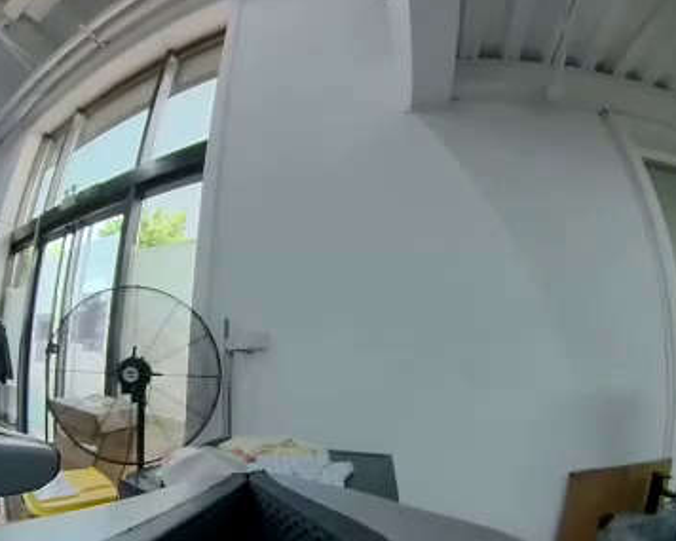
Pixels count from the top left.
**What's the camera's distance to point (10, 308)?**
Point (10, 308) sits about 190.3cm away.

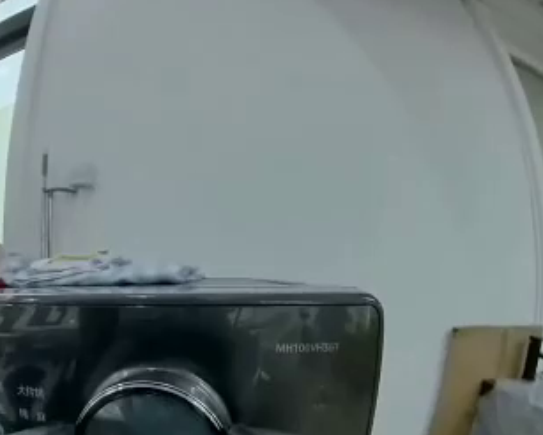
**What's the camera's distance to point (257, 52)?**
Point (257, 52) sits about 99.6cm away.

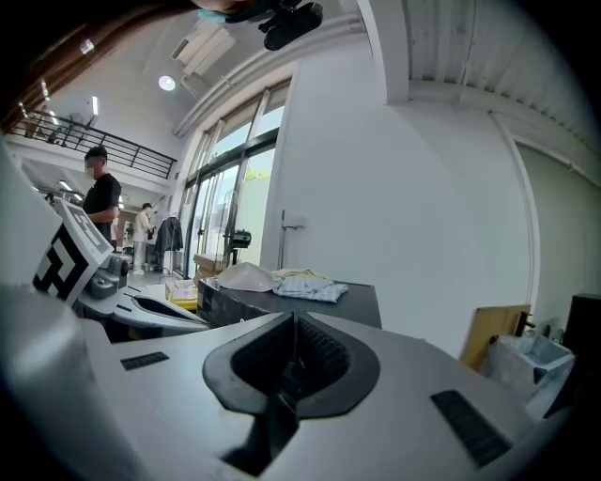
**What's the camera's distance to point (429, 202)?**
Point (429, 202) sits about 70.5cm away.

